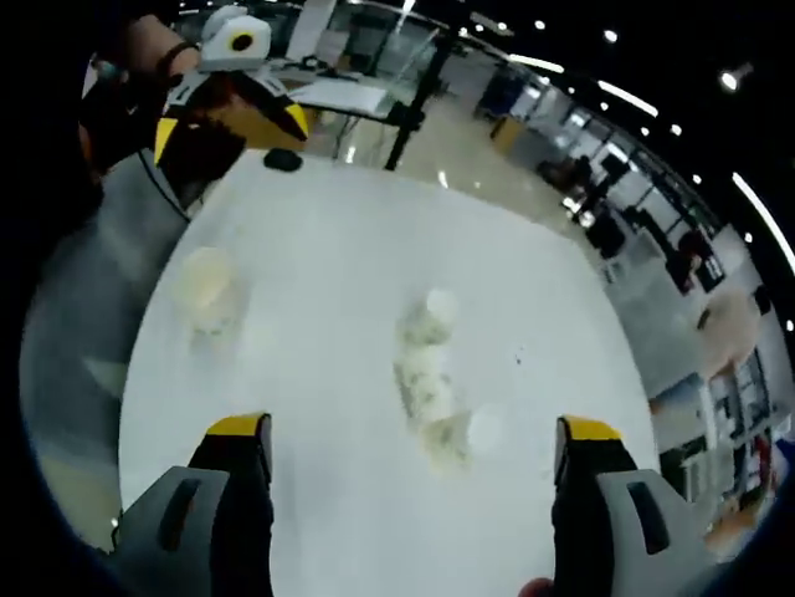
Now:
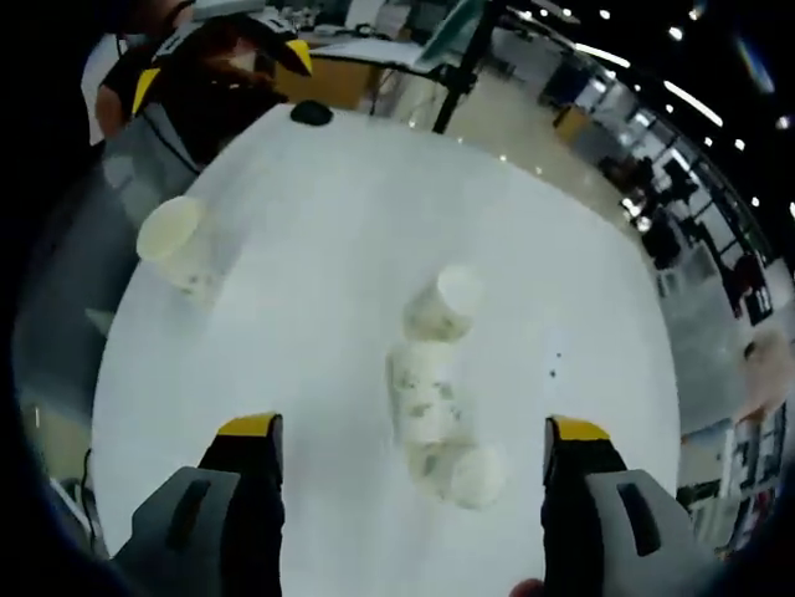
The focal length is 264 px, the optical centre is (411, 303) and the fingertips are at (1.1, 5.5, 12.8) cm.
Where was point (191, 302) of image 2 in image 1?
[218, 342]
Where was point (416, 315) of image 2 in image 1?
[411, 331]
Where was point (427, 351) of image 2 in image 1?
[423, 353]
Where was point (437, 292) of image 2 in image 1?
[430, 312]
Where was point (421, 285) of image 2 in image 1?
[409, 304]
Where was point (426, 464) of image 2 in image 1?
[444, 434]
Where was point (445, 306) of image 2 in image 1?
[436, 320]
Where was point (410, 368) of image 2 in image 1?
[416, 367]
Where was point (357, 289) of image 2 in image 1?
[358, 316]
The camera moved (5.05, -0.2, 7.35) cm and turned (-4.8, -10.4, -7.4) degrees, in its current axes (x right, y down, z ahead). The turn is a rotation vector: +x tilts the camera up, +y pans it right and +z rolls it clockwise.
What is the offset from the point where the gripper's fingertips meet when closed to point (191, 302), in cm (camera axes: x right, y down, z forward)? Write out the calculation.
Same point in image 1: (218, 342)
Lens distortion: too large to triangulate
Depth by eye ≈ 21.3 cm
Right of the camera ≈ -23.8 cm
Down from the camera ≈ 0.0 cm
Offset = (right, down, depth) − fingertips = (-23.8, 0.0, 21.3) − (1.1, 5.5, 12.8) = (-24.9, -5.5, 8.5) cm
Would the fingertips close on that exact spot? no
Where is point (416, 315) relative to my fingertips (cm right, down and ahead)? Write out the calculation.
Same point in image 1: (411, 331)
Lens distortion: small
With the camera's turn undone = (411, 331) rotated by (4.8, 10.4, 7.4) degrees = (457, 312)
Disparity in x = 457 − 416 = 41 px
Pixels from centre = 457 − 411 = 46 px
Depth = (focal length × move right − pixels from centre × move ahead) ÷ disparity = (264 × 5.05 − 46 × 7.35) ÷ 41 = (1333.2 − 338.1) ÷ 41 = 995.1 ÷ 41 = 24.3 cm
Right of the camera = (x − centre x) × depth ÷ focal length = (416 − 411) × 24.3 ÷ 264 = 0.5 cm
Down from the camera = (y − centre y) × depth ÷ focal length = (315 − 303) × 24.3 ÷ 264 = 1.1 cm
Offset = (right, down, depth) − fingertips = (0.5, 1.1, 24.3) − (1.1, 5.5, 12.8) = (-0.6, -4.4, 11.5) cm
Would the fingertips close on that exact spot? no
